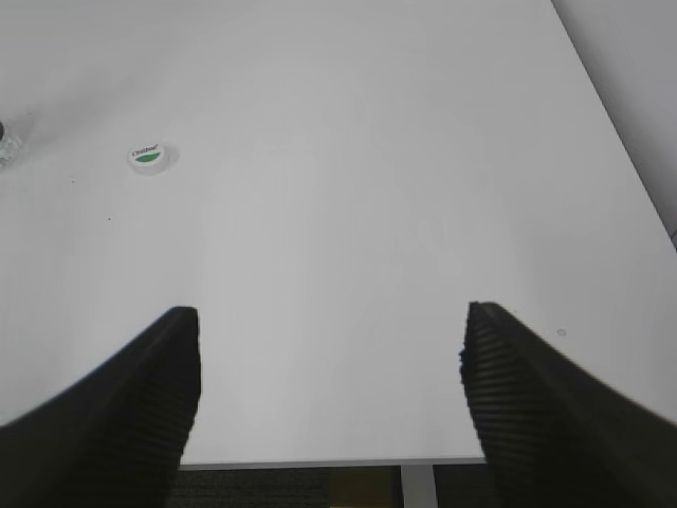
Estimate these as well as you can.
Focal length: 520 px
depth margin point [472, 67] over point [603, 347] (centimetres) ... 19.1
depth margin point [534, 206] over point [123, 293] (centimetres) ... 7.0
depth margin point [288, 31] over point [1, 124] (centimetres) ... 15.6
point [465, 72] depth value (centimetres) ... 57.1
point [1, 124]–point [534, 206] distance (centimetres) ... 46.6
